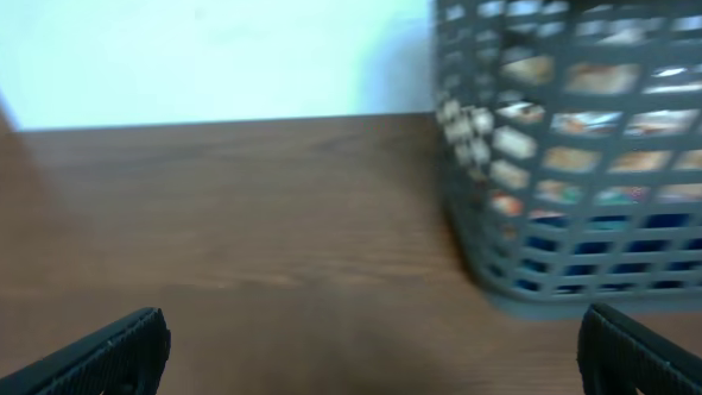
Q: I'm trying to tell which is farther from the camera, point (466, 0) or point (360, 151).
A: point (360, 151)
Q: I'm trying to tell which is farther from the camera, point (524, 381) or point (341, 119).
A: point (341, 119)
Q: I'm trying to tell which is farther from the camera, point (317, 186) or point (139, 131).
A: point (139, 131)
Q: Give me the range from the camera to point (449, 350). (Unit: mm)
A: I'd say 297 millimeters.
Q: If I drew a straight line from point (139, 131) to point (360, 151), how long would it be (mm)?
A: It comes to 367 millimeters.
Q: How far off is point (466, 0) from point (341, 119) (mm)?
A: My estimate is 397 millimeters.
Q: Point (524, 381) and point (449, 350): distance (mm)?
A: Around 55 millimeters.
